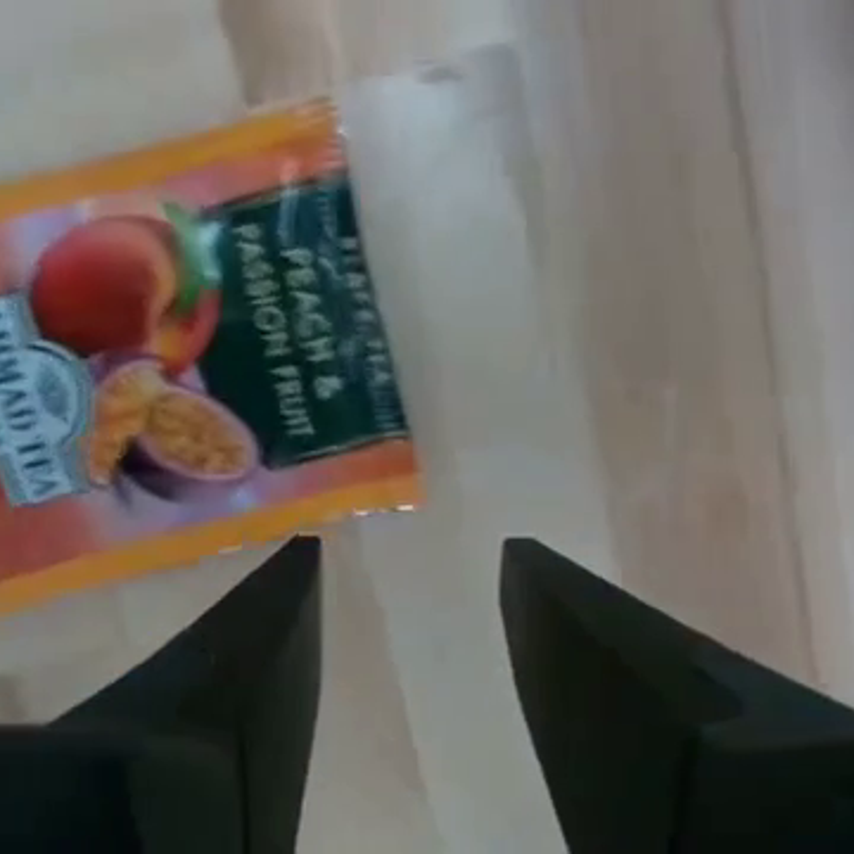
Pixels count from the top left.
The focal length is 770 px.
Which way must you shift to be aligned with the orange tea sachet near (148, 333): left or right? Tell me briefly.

Confirmed: left.

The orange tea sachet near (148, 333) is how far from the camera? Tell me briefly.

121 millimetres from the camera.

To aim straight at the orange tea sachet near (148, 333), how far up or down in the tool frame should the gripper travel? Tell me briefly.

Jog 28 millimetres up.

